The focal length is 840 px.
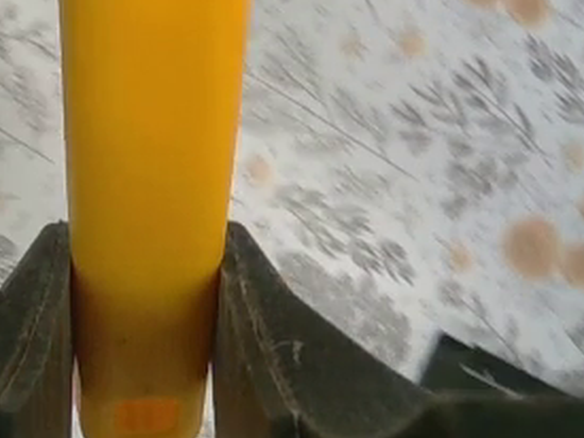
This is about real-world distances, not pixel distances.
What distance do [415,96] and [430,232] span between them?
0.287 feet

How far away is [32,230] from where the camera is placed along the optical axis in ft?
1.55

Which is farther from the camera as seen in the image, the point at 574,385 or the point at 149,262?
the point at 574,385

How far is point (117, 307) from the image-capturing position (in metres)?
0.12

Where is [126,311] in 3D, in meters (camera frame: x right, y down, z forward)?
(-0.024, 0.013, 0.120)

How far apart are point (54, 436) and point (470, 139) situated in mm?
495

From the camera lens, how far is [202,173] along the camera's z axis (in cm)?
10.9

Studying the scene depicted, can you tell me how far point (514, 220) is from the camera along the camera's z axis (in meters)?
0.58

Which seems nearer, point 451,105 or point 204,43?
point 204,43

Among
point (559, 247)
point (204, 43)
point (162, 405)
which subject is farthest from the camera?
point (559, 247)

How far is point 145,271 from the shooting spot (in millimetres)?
116

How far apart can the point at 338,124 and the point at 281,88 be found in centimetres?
4.3

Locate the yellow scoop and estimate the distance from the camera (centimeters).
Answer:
(147, 39), 9.4 centimeters

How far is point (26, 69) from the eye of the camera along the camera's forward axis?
0.47 meters

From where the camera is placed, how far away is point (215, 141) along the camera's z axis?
0.11 m

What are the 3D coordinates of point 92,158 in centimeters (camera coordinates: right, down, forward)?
(-2.5, -0.8, 10.3)

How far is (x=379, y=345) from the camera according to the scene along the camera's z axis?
1.800 ft

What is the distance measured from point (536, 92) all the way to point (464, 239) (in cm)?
11.0
